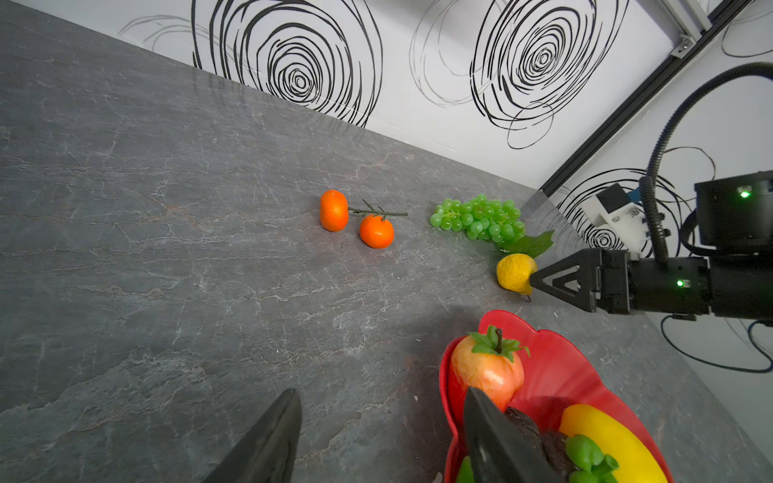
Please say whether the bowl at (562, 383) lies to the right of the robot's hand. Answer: yes
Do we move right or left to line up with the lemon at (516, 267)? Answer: right
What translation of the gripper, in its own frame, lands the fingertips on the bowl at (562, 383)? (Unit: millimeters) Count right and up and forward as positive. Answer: 197, -170, 137
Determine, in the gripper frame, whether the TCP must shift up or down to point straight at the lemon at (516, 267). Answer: down
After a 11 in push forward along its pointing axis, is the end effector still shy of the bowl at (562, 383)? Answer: no
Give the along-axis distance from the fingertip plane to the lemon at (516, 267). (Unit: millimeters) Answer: 264
